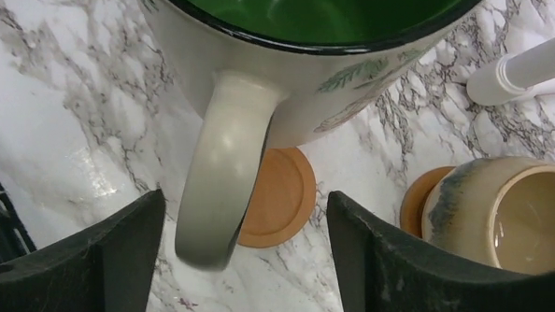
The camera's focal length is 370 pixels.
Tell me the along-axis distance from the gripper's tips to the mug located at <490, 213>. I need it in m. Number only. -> 0.026
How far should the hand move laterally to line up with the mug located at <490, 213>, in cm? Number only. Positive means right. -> 14.0
